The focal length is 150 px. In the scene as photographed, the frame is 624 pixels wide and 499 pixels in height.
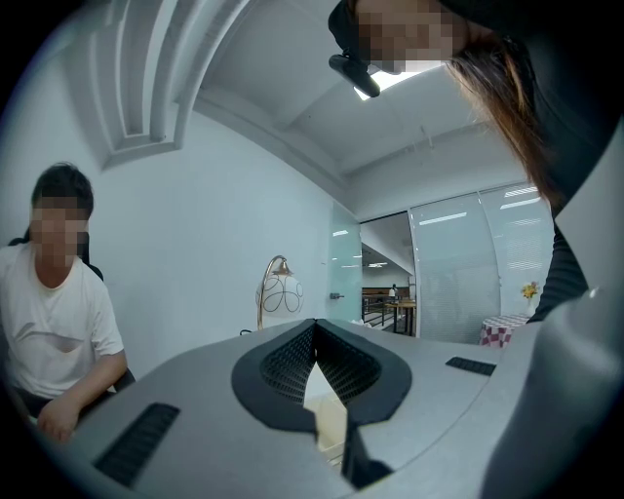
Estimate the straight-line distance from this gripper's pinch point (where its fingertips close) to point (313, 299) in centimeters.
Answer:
159.5

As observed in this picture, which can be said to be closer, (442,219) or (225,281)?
(225,281)

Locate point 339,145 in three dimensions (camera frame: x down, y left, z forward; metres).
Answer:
(-1.929, -0.496, 2.403)

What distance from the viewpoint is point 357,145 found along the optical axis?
237.2 centimetres

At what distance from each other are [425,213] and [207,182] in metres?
2.720

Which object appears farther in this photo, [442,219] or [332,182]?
[332,182]

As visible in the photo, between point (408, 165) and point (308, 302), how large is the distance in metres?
2.836

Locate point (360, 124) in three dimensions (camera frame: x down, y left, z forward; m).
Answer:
(-2.022, -0.762, 1.907)

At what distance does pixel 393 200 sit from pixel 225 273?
2644 millimetres

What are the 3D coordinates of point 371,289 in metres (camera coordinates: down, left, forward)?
(0.839, -1.185, 2.798)

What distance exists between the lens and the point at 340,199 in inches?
107.63

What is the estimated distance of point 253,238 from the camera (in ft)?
4.018

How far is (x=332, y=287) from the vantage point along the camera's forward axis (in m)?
1.897

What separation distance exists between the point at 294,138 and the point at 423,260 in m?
2.685

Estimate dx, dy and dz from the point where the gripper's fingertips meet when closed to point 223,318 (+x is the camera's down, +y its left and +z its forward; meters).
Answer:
(0.467, 0.674, 0.828)

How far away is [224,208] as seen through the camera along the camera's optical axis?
42.39 inches

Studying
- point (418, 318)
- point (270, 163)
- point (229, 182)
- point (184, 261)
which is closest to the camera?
point (184, 261)

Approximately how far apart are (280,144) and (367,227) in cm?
217.5

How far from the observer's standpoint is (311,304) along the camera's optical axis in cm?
158.3

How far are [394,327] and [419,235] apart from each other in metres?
2.338

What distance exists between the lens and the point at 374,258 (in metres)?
2.958

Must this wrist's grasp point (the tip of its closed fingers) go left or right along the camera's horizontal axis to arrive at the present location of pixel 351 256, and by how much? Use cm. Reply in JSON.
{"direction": "right", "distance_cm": 61.4}

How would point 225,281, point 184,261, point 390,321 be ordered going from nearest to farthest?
point 184,261 < point 225,281 < point 390,321

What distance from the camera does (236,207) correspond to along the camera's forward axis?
3.766 feet

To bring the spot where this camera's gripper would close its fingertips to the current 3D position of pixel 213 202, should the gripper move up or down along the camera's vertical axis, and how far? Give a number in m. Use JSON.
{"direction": "up", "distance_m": 0.422}

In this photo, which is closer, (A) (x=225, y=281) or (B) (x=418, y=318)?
(A) (x=225, y=281)

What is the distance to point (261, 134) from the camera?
1.601 m
